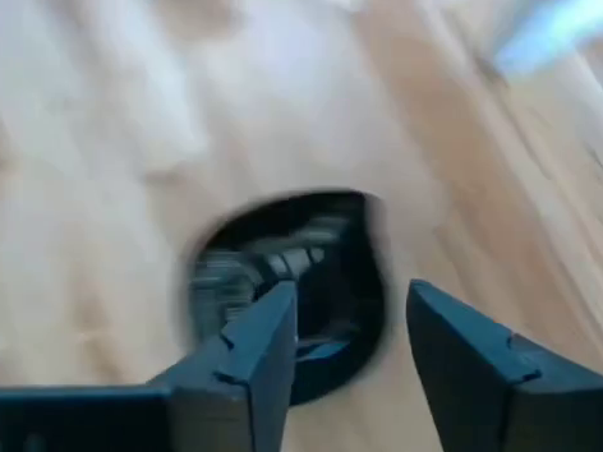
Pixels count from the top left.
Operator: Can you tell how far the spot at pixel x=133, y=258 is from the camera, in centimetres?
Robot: I'd estimate 20.8 centimetres.
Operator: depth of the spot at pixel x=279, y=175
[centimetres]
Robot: Close to 20.4 centimetres.
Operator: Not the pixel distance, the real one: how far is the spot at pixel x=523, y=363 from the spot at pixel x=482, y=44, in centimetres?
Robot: It comes to 18.5 centimetres.
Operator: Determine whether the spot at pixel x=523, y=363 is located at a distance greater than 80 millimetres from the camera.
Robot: Nope
